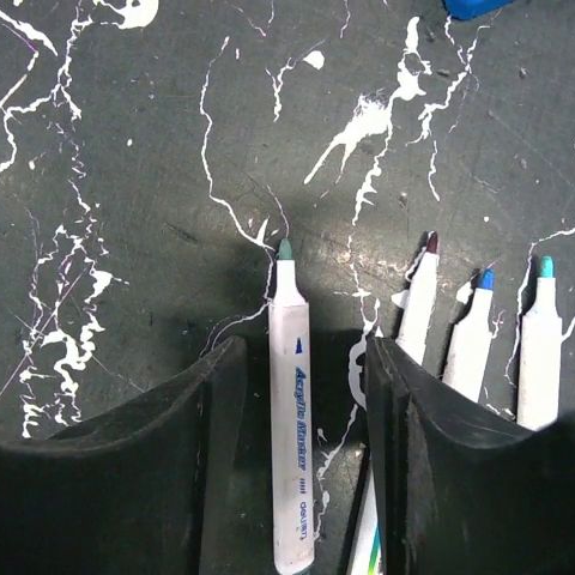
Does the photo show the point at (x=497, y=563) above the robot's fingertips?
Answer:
nope
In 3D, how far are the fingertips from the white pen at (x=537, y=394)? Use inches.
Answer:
3.1 in
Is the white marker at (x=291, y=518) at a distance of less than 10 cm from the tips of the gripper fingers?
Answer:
yep
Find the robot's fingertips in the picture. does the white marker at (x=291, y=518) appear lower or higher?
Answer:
lower
